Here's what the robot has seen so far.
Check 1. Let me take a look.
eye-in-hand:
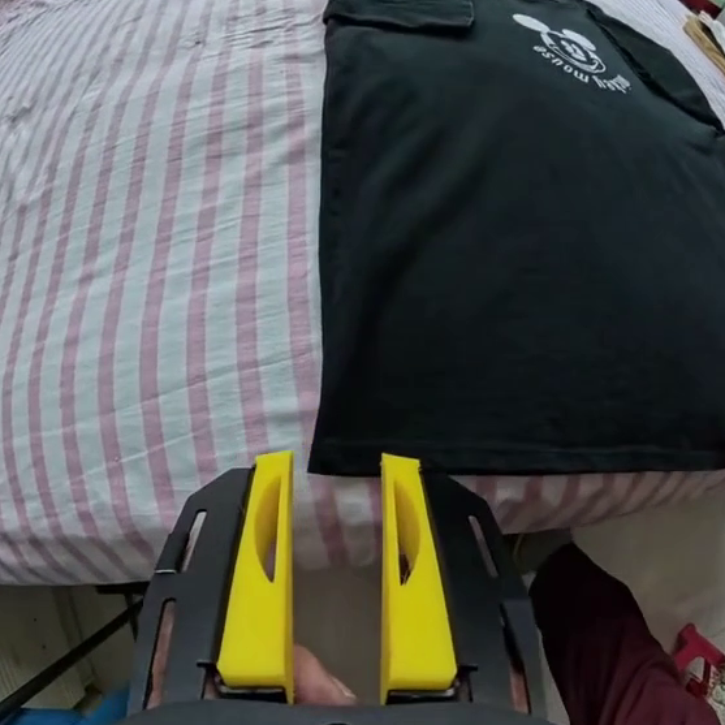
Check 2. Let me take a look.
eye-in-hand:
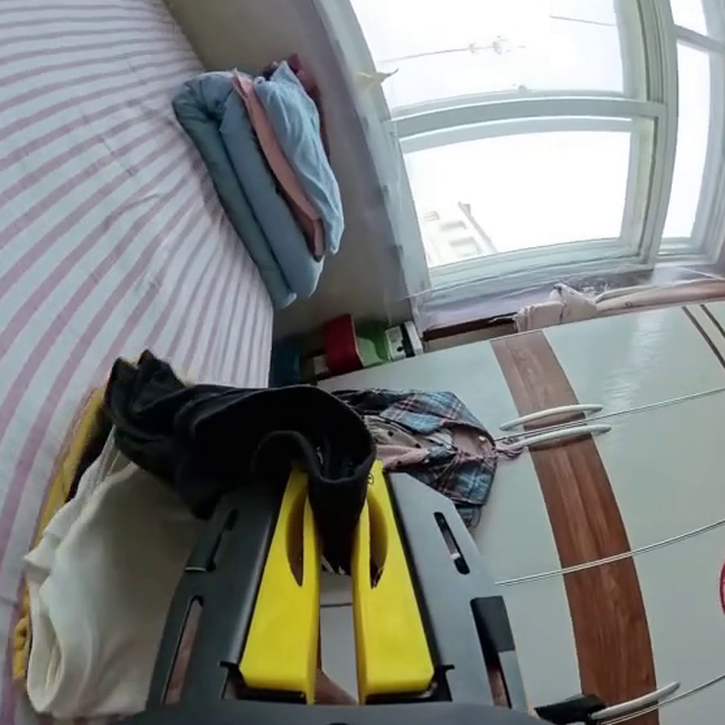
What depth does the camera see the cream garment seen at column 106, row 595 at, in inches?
Around 6.8 in.
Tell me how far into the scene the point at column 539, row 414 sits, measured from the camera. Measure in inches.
Around 50.8 in.
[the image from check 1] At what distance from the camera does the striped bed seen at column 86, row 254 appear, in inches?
Around 10.9 in.
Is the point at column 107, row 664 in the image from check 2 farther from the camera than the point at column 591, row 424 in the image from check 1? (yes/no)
No.
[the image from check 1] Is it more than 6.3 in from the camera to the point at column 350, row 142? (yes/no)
Yes.
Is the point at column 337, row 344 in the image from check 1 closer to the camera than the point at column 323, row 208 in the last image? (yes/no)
Yes.
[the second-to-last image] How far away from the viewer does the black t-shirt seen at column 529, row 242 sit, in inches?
Around 11.1 in.
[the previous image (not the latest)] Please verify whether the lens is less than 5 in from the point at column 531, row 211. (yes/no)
No.
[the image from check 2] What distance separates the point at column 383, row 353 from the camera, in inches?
Around 69.4 in.
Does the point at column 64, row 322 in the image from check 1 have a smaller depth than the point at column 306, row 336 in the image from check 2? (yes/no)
Yes.
